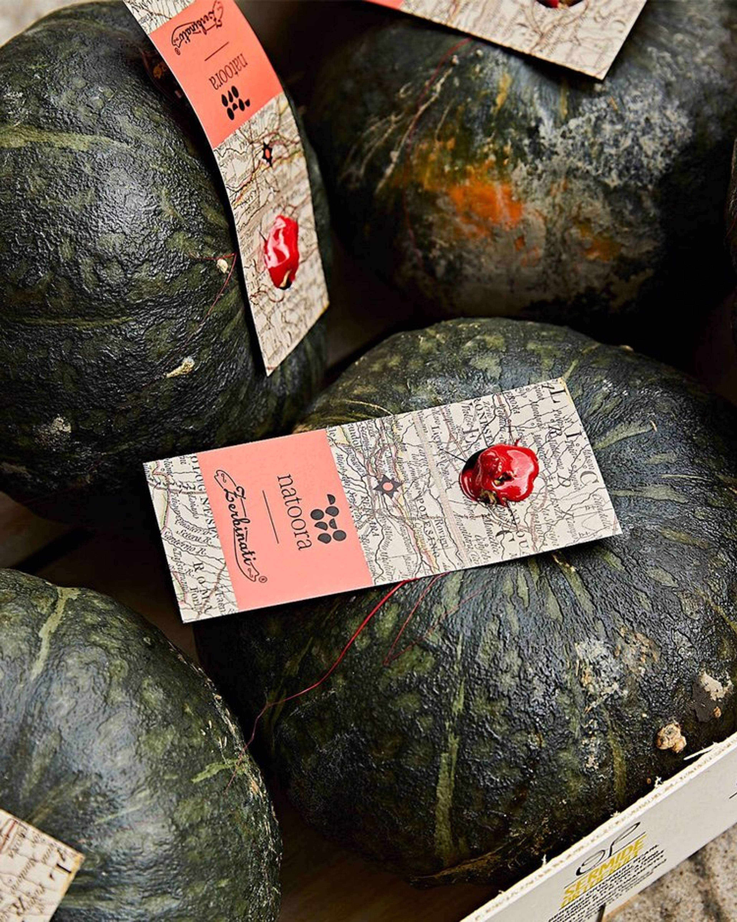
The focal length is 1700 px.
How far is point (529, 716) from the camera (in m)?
0.529
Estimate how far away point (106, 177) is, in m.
0.563
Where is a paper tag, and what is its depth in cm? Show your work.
Pixel: (370, 504)
Edges: (164, 541), (595, 464)
Apparent span = sqrt((595 - 164)**2 + (541 - 464)**2) = 438 px
True span ~ 14.1 cm
Depth = focal length * true span / apparent span = 1700 * 14.1 / 438 = 54.7 cm
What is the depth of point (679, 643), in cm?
54.0
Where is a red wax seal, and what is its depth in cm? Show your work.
Pixel: (500, 475)
Edges: (461, 485), (539, 465)
Apparent span = sqrt((539 - 461)**2 + (485 - 465)**2) = 81 px
True span ~ 2.6 cm
Depth = focal length * true span / apparent span = 1700 * 2.6 / 81 = 54.6 cm
